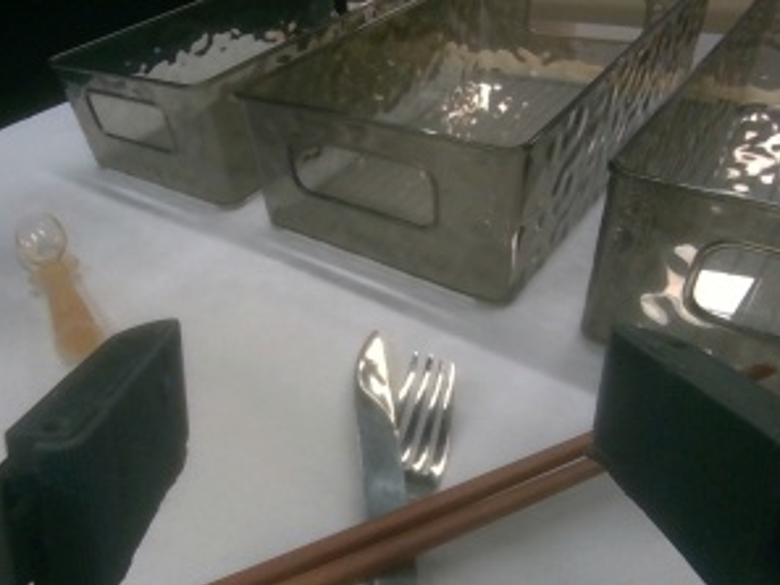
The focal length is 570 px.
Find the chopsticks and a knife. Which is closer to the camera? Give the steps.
Chopsticks: at (413, 533), depth: about 16.9 cm
Knife: at (379, 428), depth: about 20.6 cm
Depths: 16.9 < 20.6
Answer: chopsticks
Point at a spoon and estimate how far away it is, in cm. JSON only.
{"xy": [56, 295], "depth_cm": 29.5}
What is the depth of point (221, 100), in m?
0.31
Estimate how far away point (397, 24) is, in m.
0.37
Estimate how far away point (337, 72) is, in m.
0.34
